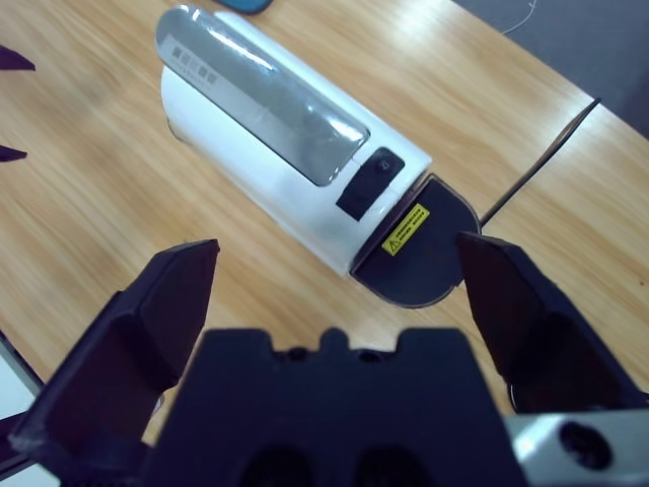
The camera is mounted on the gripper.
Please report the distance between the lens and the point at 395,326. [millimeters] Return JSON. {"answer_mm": 391}
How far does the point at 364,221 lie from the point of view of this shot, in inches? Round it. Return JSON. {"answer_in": 8}
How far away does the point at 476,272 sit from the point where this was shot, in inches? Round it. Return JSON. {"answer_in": 4}
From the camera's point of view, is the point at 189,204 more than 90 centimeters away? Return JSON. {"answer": false}
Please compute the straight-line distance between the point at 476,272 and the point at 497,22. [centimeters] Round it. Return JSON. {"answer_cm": 163}
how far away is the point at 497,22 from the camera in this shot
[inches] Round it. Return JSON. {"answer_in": 49}
